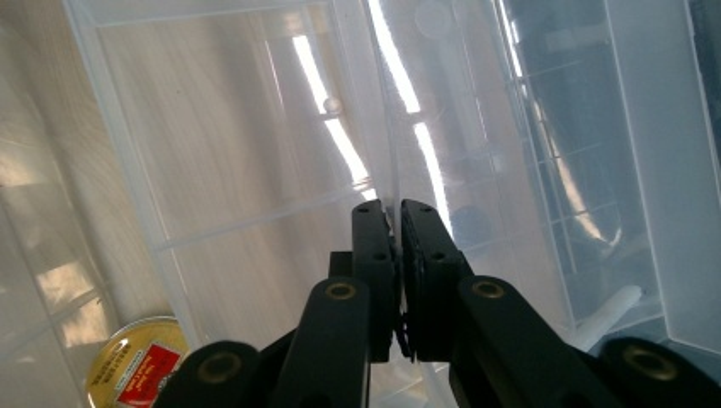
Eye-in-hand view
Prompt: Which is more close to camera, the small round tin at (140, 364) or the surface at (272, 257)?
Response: The small round tin at (140, 364) is closest.

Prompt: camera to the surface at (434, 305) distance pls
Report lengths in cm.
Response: It's about 8.1 cm away.

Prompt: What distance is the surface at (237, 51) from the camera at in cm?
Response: That's 26.4 cm.

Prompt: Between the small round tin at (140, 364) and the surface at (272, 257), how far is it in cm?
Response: Estimated: 10.2 cm.

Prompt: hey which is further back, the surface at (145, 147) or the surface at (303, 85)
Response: The surface at (303, 85) is further away.

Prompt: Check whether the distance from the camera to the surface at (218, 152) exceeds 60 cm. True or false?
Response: false

